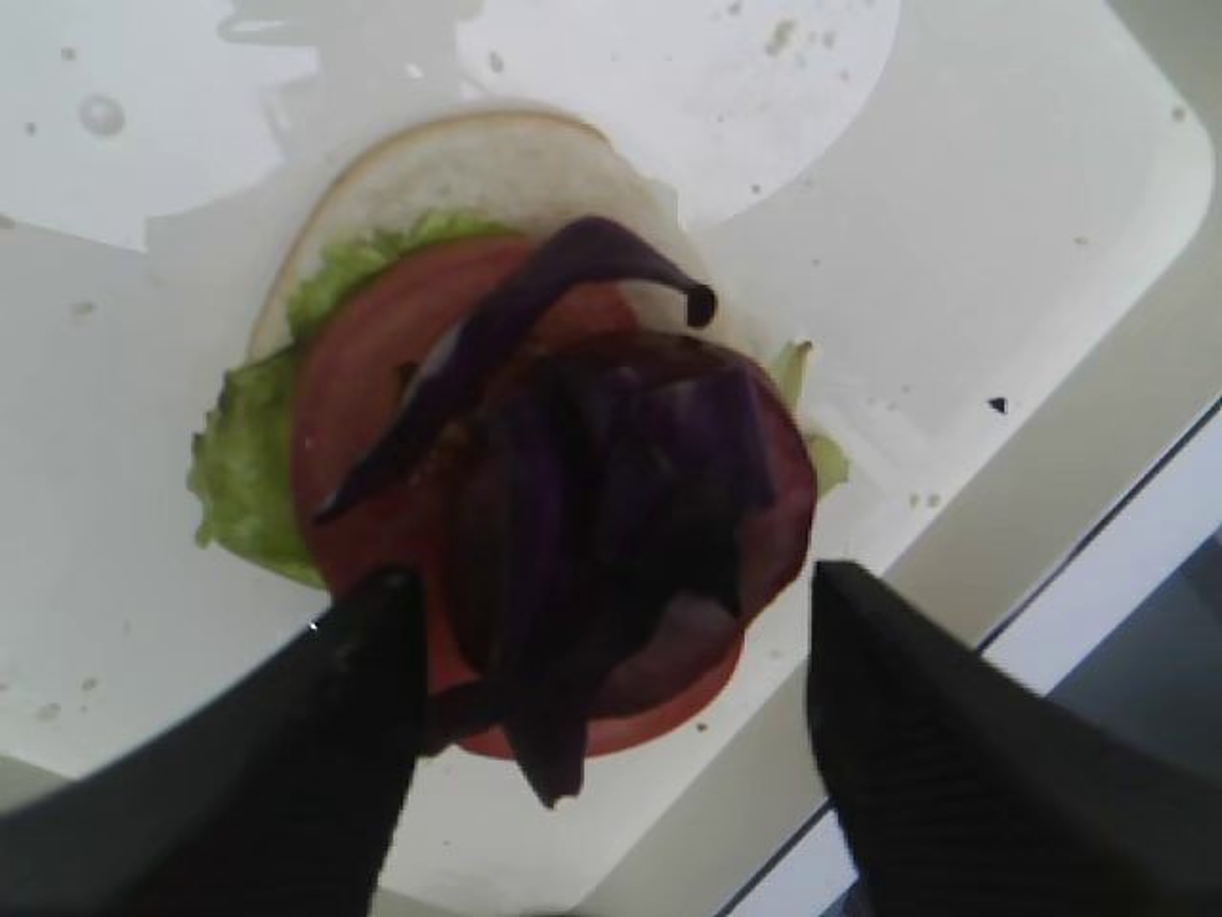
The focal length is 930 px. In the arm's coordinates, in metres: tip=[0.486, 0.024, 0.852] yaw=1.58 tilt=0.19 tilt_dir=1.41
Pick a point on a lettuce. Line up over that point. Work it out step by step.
Lettuce: at (239, 482)
Spot straight below the gripper: (555, 435)
Gap right in the picture ≈ -0.052 m
Gap up in the picture ≈ 0.006 m (measured parallel to the ground, though from here the point appears below the landing spot)
Picture right, in the arm's axes = (cos(yaw), sin(yaw)) = (cos(1.58), sin(1.58)) = (-0.009, 1.000)
Picture up, in the arm's axes = (-sin(yaw), cos(yaw)) = (-1.000, -0.009)
Move = gap right · picture right + gap up · picture up = -0.052 · (-0.009, 1.000) + 0.006 · (-1.000, -0.009) = (-0.006, -0.052) m
Target = tip + move = (0.486, 0.024) + (-0.006, -0.052) = (0.480, -0.028) m
Distance to move = √((-0.006)² + (-0.052)²) = 0.052 m
Lined up already (within 0.02 m)? 0.052 ≥ 0.02, so no
